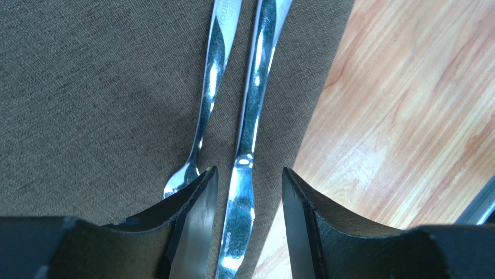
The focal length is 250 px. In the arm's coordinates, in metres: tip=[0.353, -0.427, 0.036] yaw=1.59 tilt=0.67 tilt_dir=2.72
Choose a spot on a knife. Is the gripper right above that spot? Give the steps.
Knife: pixel (255, 99)
Spot straight below the gripper: (243, 166)
Gap right in the image: about 0.007 m
Gap up in the image: about 0.043 m
Image right, in the arm's axes = (cos(yaw), sin(yaw)) = (cos(1.59), sin(1.59)) = (-0.019, 1.000)
Image up, in the arm's axes = (-sin(yaw), cos(yaw)) = (-1.000, -0.019)
Move = gap right * image right + gap up * image up = 0.007 * (-0.019, 1.000) + 0.043 * (-1.000, -0.019) = (-0.043, 0.006) m
Goal = tip + move = (0.353, -0.427) + (-0.043, 0.006) = (0.310, -0.421) m
Distance to move = sqrt((-0.043)^2 + 0.006^2) = 0.043 m
Lined up (within 0.02 m)? 0.043 >= 0.02, so no
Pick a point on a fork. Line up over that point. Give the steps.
Fork: pixel (209, 87)
Spot straight below the gripper: (243, 166)
Gap right in the image: about -0.020 m
Gap up in the image: about 0.050 m
Image right, in the arm's axes = (cos(yaw), sin(yaw)) = (cos(1.59), sin(1.59)) = (-0.019, 1.000)
Image up, in the arm's axes = (-sin(yaw), cos(yaw)) = (-1.000, -0.019)
Move = gap right * image right + gap up * image up = -0.020 * (-0.019, 1.000) + 0.050 * (-1.000, -0.019) = (-0.050, -0.021) m
Goal = tip + move = (0.353, -0.427) + (-0.050, -0.021) = (0.303, -0.448) m
Distance to move = sqrt((-0.050)^2 + (-0.021)^2) = 0.054 m
Lined up to begin with (within 0.02 m)? 0.054 >= 0.02, so no
